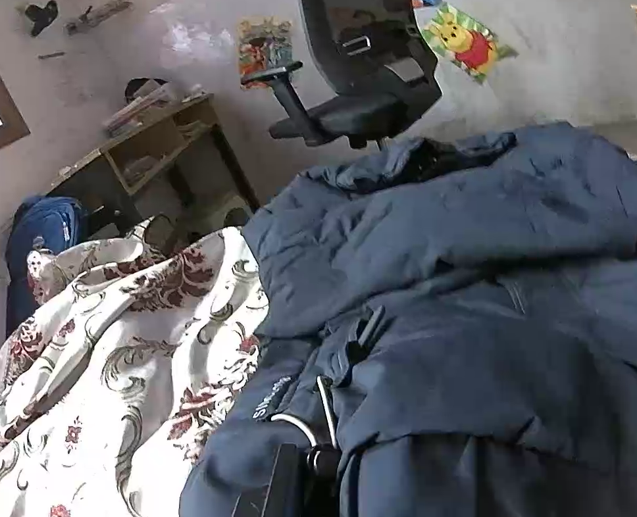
Q: The wooden desk at [152, 147] or the cartoon bear poster at [468, 42]: which one is farther away from the camera? Reply in plain English.
A: I'd go with the cartoon bear poster.
Q: Report the depth value at the blue backpack at [40, 239]. No need to be exact. Reply in plain English.
A: 768 millimetres.
Q: Tell me by how much the spot at [327, 139] is farther from the camera than the black office chair at [366, 42]. No need to be exact. Reply in plain English.
A: 151 millimetres, approximately.
Q: The spot at [95, 242] further away than the spot at [235, 364]?
A: yes
